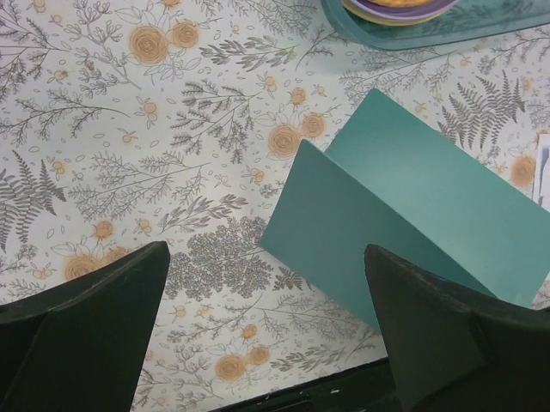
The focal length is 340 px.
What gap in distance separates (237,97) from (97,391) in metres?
0.348

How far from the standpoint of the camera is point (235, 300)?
0.431 meters

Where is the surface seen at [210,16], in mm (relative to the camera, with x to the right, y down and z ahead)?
(-63, -212, 367)

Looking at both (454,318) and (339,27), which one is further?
(339,27)

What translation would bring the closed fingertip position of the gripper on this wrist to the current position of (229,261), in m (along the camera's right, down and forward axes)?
(-0.046, 0.047, 0.271)

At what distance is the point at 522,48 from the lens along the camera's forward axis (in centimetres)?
45.6

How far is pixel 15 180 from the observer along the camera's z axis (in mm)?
355

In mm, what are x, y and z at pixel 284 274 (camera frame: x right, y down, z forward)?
(20, 84, 438)

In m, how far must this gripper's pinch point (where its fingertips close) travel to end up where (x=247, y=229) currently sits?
0.270

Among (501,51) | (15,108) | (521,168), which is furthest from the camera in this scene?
(521,168)

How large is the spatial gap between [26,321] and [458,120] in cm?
51.5

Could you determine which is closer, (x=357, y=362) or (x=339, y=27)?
(x=339, y=27)

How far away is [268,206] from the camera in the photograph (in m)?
0.419

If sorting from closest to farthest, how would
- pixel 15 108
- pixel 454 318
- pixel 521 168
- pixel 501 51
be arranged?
pixel 454 318 → pixel 15 108 → pixel 501 51 → pixel 521 168

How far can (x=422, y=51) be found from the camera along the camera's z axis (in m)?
0.426

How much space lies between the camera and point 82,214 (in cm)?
37.5

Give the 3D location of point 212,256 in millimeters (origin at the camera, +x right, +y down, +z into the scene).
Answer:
(-68, 58, 414)

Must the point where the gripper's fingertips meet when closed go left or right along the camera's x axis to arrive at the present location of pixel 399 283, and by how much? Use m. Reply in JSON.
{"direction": "right", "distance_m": 0.044}

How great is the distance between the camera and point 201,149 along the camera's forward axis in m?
0.390

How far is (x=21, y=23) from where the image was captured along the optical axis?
332mm

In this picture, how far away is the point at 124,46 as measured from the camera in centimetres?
35.4

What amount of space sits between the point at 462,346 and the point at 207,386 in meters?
0.440

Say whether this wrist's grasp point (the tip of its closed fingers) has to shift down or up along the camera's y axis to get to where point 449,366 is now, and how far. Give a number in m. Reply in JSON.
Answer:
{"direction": "down", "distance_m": 0.019}

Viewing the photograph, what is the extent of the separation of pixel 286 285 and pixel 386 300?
0.328 m

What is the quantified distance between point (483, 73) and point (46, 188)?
56.2cm

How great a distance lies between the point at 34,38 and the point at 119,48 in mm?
79

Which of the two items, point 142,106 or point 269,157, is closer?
point 142,106
